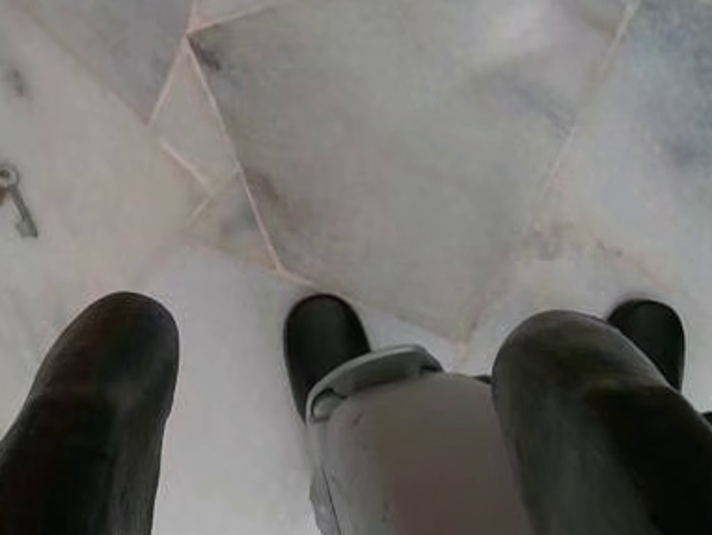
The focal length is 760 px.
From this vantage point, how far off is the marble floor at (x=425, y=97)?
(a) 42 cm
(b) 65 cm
(b)
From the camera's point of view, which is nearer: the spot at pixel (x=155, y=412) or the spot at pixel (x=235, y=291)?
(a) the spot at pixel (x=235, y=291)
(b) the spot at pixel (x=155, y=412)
(b)
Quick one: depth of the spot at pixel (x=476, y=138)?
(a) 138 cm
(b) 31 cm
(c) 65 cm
(c)
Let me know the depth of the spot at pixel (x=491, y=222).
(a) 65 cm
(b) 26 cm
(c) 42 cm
(a)
